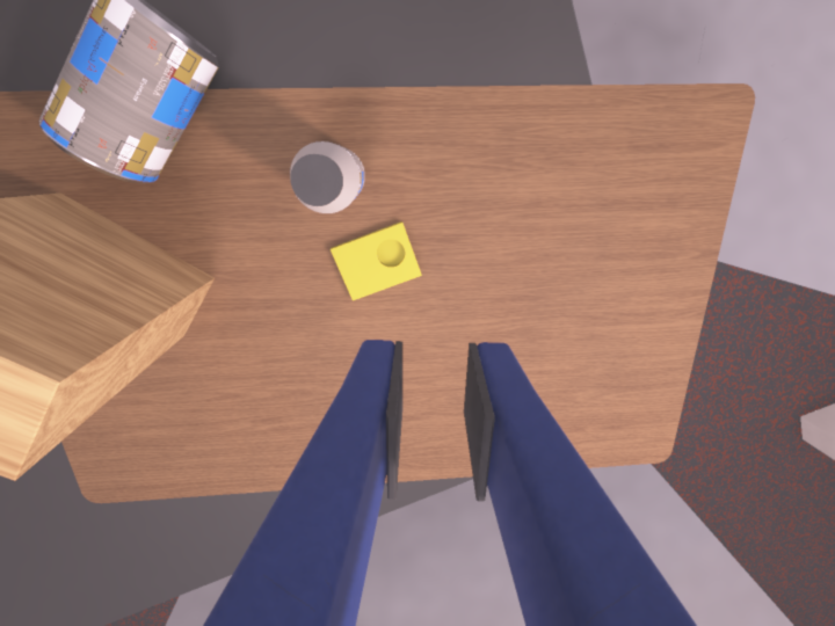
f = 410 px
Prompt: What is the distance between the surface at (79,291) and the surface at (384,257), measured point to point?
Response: About 22.7 centimetres.

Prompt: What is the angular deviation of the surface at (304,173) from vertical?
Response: About 90°.

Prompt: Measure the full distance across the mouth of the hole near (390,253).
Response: About 2.6 centimetres.

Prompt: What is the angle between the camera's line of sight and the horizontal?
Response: About 69°.

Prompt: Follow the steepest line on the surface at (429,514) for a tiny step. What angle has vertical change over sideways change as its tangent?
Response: About 90°.

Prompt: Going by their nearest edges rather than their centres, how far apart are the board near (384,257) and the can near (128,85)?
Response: About 14.1 centimetres.

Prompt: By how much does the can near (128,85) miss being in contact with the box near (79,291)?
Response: About 5.7 centimetres.

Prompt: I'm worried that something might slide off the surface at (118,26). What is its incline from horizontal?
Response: About 6°.

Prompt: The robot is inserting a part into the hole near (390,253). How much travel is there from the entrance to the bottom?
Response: About 0.8 centimetres.

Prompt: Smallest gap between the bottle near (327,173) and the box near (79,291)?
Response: About 12.7 centimetres.

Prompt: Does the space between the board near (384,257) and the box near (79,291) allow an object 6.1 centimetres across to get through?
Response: Yes.

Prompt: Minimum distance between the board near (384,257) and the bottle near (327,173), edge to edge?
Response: About 3.3 centimetres.

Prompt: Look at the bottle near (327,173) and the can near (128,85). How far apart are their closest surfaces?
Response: About 8.5 centimetres.

